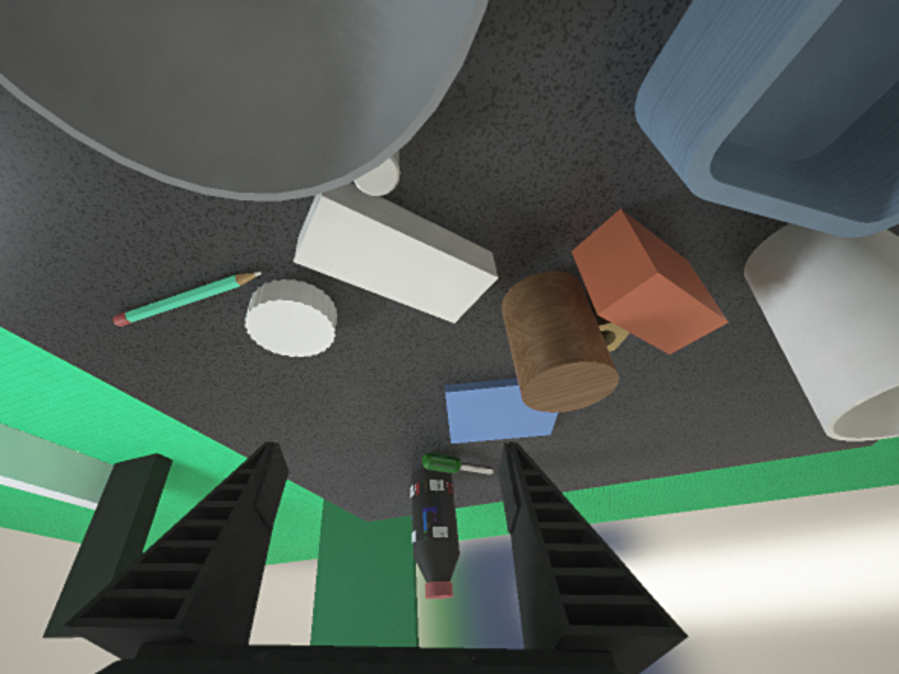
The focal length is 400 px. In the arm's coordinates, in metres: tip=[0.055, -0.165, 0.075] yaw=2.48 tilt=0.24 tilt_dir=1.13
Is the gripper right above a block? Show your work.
Block: at (394, 252)
Where the gripper would land: (390, 237)
Error right in the picture ≈ 0.001 m
Error up in the picture ≈ -0.009 m
Picture right, in the arm's axes = (cos(yaw), sin(yaw)) = (cos(2.48), sin(2.48)) = (-0.789, 0.614)
Picture up, in the arm's axes = (-sin(yaw), cos(yaw)) = (-0.614, -0.789)
Move = error right × picture right + error up × picture up = 0.001 × (-0.789, 0.614) + (-0.009) × (-0.614, -0.789) = (0.005, 0.008) m
New position = tip + move = (0.055, -0.165) + (0.005, 0.008) = (0.060, -0.157) m
Length of the move = √(0.005² + 0.008²) = 0.009 m
Lined up (within 0.02 m)? 0.009 < 0.02, so yes
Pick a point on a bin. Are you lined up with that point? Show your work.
Bin: at (802, 122)
Where the gripper would land: (390, 237)
Error right in the picture ≈ 0.182 m
Error up in the picture ≈ 0.036 m
Picture right, in the arm's axes = (cos(yaw), sin(yaw)) = (cos(2.48), sin(2.48)) = (-0.789, 0.614)
Picture up, in the arm's axes = (-sin(yaw), cos(yaw)) = (-0.614, -0.789)
Move = error right × picture right + error up × picture up = 0.182 × (-0.789, 0.614) + 0.036 × (-0.614, -0.789) = (-0.166, 0.083) m
New position = tip + move = (0.055, -0.165) + (-0.166, 0.083) = (-0.111, -0.082) m
Length of the move = √((-0.166)² + 0.083²) = 0.186 m
Lined up (within 0.02 m)? 0.186 ≥ 0.02, so no
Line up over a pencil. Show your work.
Pencil: at (182, 298)
Where the gripper would land: (390, 237)
Error right in the picture ≈ -0.128 m
Error up in the picture ≈ -0.048 m
Picture right, in the arm's axes = (cos(yaw), sin(yaw)) = (cos(2.48), sin(2.48)) = (-0.789, 0.614)
Picture up, in the arm's axes = (-sin(yaw), cos(yaw)) = (-0.614, -0.789)
Move = error right × picture right + error up × picture up = -0.128 × (-0.789, 0.614) + (-0.048) × (-0.614, -0.789) = (0.130, -0.041) m
New position = tip + move = (0.055, -0.165) + (0.130, -0.041) = (0.185, -0.206) m
Length of the move = √(0.130² + (-0.041)²) = 0.136 m
Lined up already (within 0.02 m)? 0.136 ≥ 0.02, so no
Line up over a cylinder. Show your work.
Cylinder: at (556, 343)
Where the gripper would land: (390, 237)
Error right in the picture ≈ 0.083 m
Error up in the picture ≈ -0.047 m
Picture right, in the arm's axes = (cos(yaw), sin(yaw)) = (cos(2.48), sin(2.48)) = (-0.789, 0.614)
Picture up, in the arm's axes = (-sin(yaw), cos(yaw)) = (-0.614, -0.789)
Move = error right × picture right + error up × picture up = 0.083 × (-0.789, 0.614) + (-0.047) × (-0.614, -0.789) = (-0.037, 0.088) m
New position = tip + move = (0.055, -0.165) + (-0.037, 0.088) = (0.018, -0.077) m
Length of the move = √((-0.037)² + 0.088²) = 0.095 m
Lined up already (within 0.02 m)? 0.095 ≥ 0.02, so no
